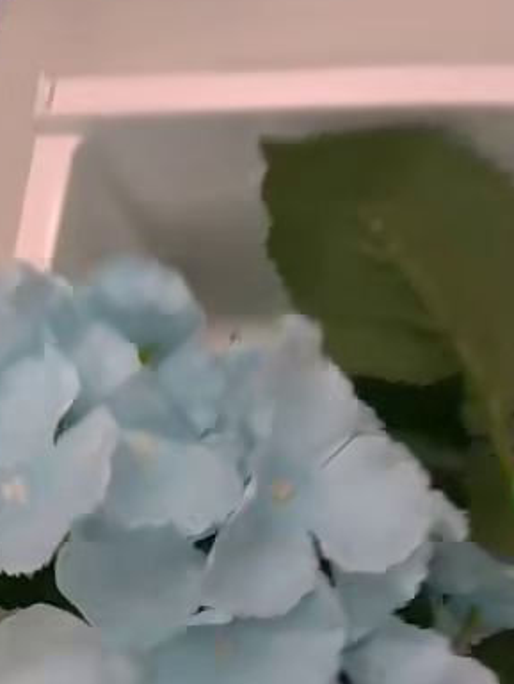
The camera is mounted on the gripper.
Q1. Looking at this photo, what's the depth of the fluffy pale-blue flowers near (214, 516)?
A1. ~14.6 centimeters

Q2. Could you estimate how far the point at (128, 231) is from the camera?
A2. ~30.1 centimeters

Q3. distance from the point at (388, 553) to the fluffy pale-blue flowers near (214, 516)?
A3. ~3.8 centimeters

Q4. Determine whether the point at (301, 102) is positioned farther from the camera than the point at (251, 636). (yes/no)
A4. yes

